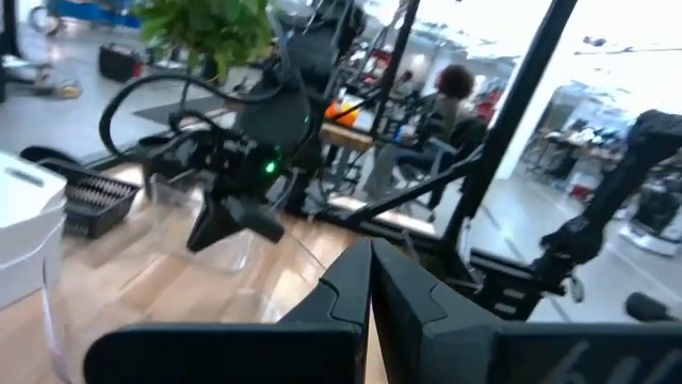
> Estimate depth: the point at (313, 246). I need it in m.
approximately 0.673 m
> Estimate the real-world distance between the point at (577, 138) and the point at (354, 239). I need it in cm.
approximately 527.6 cm
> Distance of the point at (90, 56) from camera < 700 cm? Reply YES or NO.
YES
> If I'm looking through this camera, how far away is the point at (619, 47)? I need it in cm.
approximately 437.5 cm
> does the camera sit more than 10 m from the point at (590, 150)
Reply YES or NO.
NO
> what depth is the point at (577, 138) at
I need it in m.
approximately 4.800 m
